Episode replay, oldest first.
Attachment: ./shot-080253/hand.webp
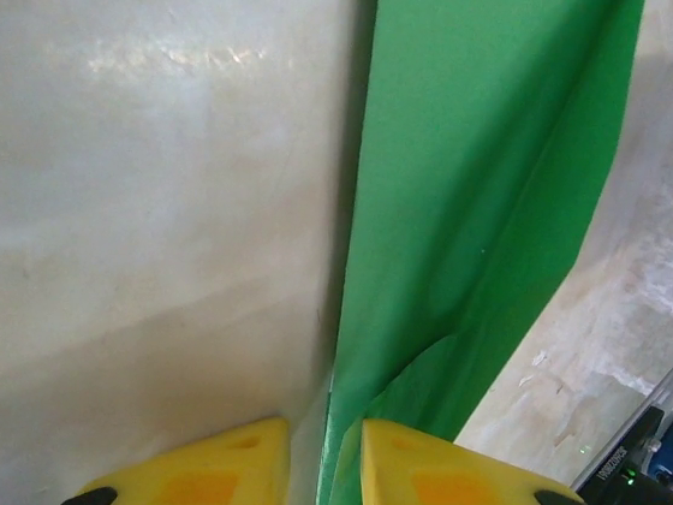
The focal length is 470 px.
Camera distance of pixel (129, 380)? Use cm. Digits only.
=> 6.6
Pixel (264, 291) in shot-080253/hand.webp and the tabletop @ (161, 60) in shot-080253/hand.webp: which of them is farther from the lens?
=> pixel (264, 291) in shot-080253/hand.webp
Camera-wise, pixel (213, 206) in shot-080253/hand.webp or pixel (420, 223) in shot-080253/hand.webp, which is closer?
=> pixel (213, 206) in shot-080253/hand.webp
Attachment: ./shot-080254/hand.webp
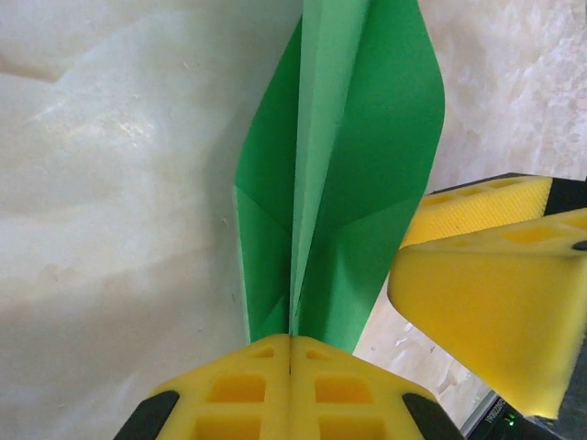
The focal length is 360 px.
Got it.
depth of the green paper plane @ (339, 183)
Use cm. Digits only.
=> 10.5
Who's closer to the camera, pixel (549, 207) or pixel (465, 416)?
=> pixel (549, 207)
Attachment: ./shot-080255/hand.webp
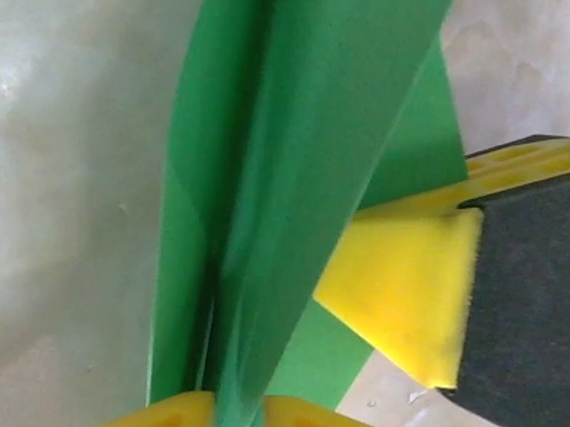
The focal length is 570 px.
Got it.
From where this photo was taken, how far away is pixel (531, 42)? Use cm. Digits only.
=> 20.5
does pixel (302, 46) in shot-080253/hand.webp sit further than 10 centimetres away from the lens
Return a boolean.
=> false
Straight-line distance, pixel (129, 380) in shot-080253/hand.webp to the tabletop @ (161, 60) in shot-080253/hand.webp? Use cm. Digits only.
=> 4.3
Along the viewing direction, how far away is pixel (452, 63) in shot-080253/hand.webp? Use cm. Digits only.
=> 8.7
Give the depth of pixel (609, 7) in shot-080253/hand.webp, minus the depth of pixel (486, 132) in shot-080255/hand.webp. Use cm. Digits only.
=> -8.1
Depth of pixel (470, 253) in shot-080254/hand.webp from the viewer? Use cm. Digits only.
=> 7.4
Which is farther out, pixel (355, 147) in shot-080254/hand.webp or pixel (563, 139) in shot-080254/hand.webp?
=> pixel (563, 139) in shot-080254/hand.webp
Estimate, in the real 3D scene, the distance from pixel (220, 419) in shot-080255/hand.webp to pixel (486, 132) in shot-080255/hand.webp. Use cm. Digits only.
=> 13.8
